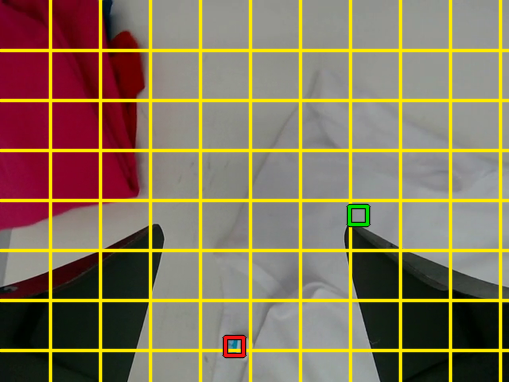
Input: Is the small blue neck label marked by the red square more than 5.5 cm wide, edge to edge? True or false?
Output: False.
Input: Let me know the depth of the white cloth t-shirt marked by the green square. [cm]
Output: 29.1 cm.
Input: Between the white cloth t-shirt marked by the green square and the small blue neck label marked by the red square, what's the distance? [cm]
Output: 18.2 cm.
